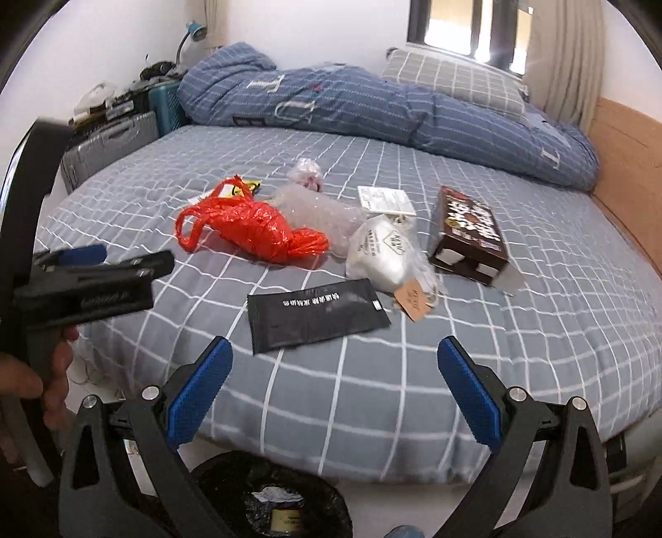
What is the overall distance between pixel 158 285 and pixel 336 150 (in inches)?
22.44

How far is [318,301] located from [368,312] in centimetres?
4.6

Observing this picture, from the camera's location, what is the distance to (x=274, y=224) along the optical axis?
0.258 meters

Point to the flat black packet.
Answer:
(314,318)

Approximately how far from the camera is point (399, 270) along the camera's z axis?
0.795 ft

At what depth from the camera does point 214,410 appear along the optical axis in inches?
6.49

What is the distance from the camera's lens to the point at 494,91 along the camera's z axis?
0.669m

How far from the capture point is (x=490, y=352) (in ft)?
0.647

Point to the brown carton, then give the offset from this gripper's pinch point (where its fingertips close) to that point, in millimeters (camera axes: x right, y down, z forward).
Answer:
[467,236], offset (148, -75, 134)

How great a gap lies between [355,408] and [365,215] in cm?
20.7

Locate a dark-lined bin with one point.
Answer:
(272, 497)

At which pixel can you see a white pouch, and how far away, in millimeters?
(381, 257), 246 millimeters

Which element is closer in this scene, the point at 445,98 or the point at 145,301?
the point at 145,301

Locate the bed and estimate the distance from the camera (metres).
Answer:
(413,392), 0.170 metres

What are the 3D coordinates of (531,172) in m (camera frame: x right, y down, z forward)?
(0.748, -0.374, 0.723)

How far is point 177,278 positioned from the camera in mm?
235

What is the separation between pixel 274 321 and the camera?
208 mm

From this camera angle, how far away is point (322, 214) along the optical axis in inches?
11.88

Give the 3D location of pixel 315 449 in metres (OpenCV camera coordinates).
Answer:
(-0.016, 0.134, 0.156)

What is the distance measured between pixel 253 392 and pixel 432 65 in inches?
48.69

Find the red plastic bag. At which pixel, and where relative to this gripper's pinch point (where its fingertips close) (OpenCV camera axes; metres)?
(252, 228), offset (-0.091, -0.080, 0.128)

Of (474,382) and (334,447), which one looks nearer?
(474,382)

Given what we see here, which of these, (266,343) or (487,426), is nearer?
(487,426)
